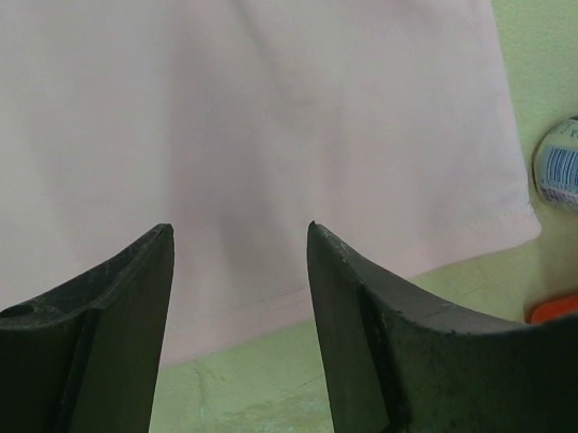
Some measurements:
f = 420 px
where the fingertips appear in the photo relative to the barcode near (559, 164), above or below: below
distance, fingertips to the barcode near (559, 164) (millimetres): 166
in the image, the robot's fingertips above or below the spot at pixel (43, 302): above
